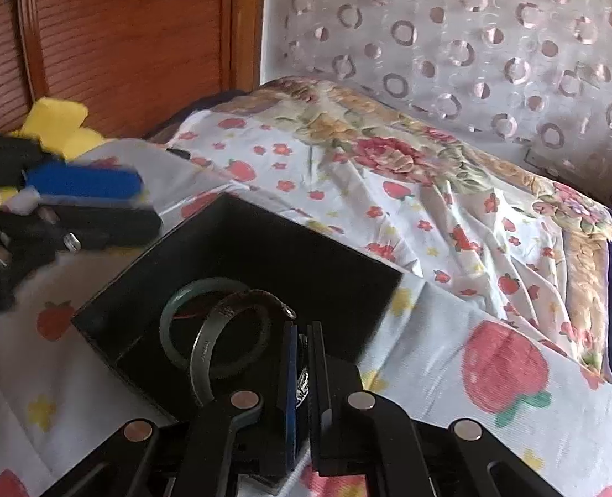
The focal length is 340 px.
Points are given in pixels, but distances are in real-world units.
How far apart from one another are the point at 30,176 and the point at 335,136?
0.931 m

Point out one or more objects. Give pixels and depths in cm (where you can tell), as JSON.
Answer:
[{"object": "yellow plush toy", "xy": [55, 125], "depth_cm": 47.6}, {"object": "green jade bangle", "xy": [179, 318]}, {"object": "silver bangle", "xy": [221, 340]}, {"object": "black open box", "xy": [249, 241], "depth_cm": 21.9}]

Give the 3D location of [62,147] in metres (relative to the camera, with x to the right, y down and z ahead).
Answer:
(-0.476, -0.198, 0.521)

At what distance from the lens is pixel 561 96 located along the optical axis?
1257 mm

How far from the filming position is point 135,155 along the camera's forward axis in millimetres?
356

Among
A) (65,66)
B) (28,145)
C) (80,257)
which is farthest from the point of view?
(65,66)

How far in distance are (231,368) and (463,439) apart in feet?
0.470

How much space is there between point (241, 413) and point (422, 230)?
2.270 feet

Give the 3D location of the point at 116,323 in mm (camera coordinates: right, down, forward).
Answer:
(-108, 43, 169)

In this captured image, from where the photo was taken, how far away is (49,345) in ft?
0.586

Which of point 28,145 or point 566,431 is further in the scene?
point 566,431

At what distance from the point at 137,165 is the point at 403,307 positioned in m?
0.311

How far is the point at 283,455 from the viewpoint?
6.6 centimetres

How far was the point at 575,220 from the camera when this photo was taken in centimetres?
80.3

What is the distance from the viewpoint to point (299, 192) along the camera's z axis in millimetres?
776

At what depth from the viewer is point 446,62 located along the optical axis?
1507 mm

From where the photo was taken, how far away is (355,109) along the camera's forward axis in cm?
112.7

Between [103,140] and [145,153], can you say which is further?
[103,140]
